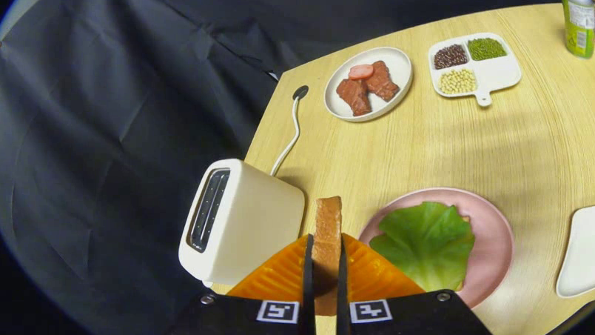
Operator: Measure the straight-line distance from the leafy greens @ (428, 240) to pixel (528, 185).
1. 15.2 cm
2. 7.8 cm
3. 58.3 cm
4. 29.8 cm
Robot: 1.
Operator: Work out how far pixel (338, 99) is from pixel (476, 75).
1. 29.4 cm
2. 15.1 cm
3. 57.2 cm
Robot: 1.
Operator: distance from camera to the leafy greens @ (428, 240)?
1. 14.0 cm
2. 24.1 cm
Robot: 2.
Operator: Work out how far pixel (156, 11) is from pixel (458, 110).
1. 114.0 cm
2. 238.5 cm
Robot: 1.
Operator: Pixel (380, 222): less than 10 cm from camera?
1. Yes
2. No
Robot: 2.
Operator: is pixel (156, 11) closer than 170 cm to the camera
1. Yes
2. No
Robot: 1.
